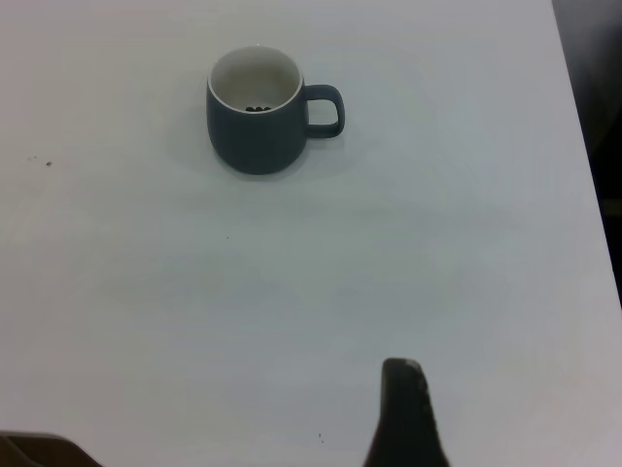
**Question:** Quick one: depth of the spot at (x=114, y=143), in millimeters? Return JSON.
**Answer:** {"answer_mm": 570}

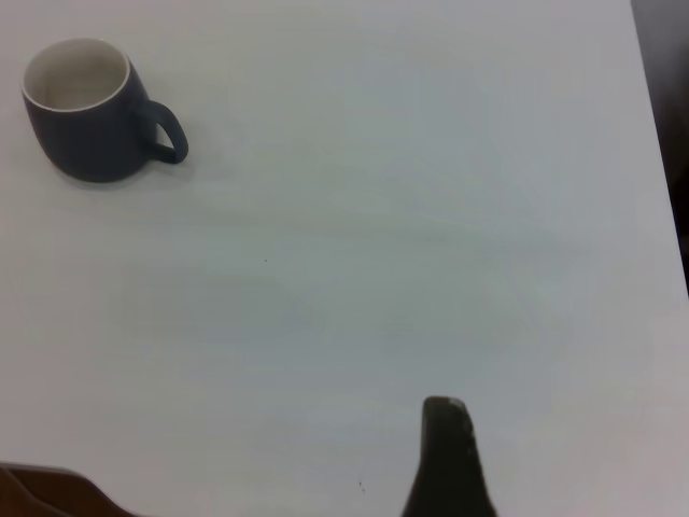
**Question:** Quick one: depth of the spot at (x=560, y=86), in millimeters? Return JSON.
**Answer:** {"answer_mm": 623}

